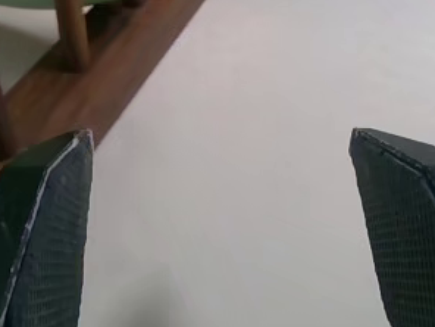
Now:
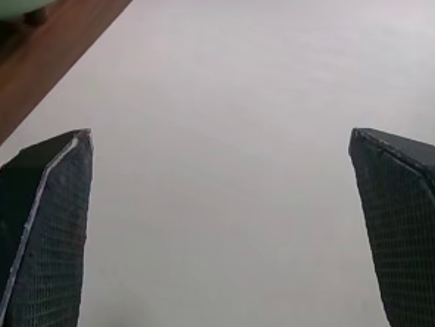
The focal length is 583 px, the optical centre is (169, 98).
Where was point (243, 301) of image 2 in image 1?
[346, 281]
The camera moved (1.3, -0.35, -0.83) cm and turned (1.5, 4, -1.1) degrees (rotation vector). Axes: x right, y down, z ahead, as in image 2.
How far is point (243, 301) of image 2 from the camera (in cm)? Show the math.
In image 1: (346, 281)
Lens distortion: small
Corrected for the turn = (346, 281) rotated by (-1.5, -4, 1.1) degrees = (300, 297)
Disparity in x = 300 − 243 = 57 px
Pixels from centre = 300 − 169 = 131 px
Depth = (focal length × move right − pixels from centre × move ahead) / disparity = (583 × 1.3 − 131 × (-0.83)) / 57 = (757.9 − (-108.73)) / 57 = 866.63 / 57 = 15.2 cm
